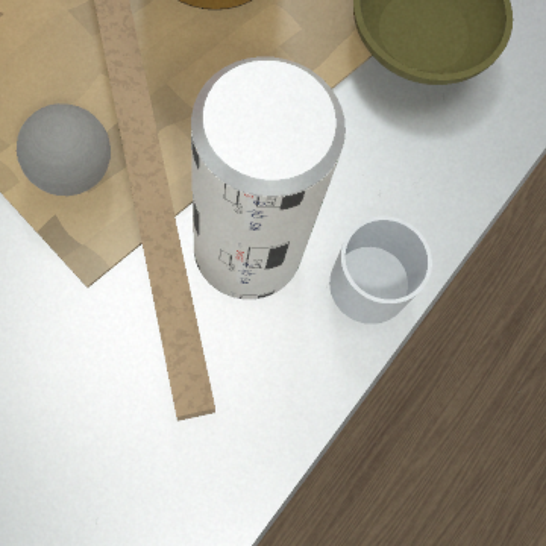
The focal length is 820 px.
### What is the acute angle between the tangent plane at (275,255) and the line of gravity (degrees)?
0 degrees

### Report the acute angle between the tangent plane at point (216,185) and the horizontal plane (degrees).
89 degrees

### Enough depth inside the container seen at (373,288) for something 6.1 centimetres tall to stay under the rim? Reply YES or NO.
NO

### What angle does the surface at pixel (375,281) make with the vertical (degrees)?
90 degrees

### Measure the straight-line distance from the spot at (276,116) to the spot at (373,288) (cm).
14.3 centimetres

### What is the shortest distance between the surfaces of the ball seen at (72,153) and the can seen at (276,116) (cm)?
4.8 centimetres

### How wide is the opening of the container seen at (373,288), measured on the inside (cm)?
3.8 centimetres

